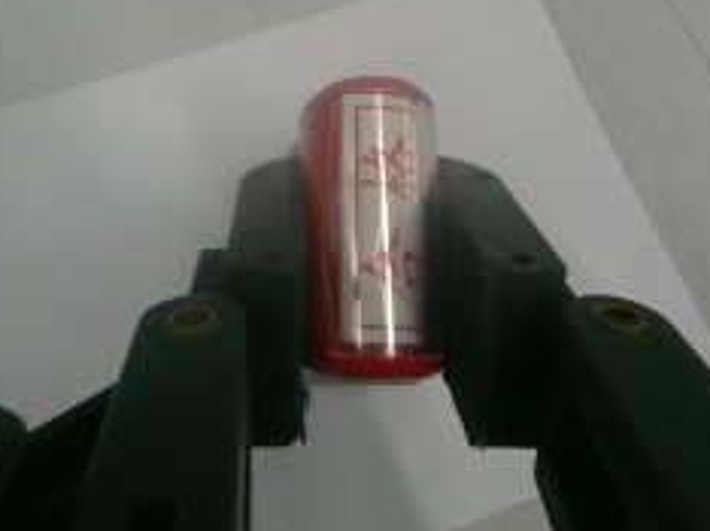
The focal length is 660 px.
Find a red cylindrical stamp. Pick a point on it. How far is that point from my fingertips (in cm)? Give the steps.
Where the fingertips would meet: at (357, 216), depth ≈ 11.2 cm
Red cylindrical stamp: at (365, 116), depth ≈ 9.3 cm
Forward = object depth - fingertip depth = 9.3 - 11.2 = -1.9 cm
Right of the fingertips ≈ 0.0 cm
Down from the fingertips ≈ -1.5 cm
Distance = sqrt(forward^2 + right^2 + down^2) = sqrt((-1.9)^2 + 0.0^2 + (-1.5)^2) = 2.4 cm
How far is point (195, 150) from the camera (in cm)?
13.6
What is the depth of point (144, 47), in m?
0.143
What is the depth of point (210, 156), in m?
0.136
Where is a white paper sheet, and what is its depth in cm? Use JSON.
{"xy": [50, 204], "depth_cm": 13.1}
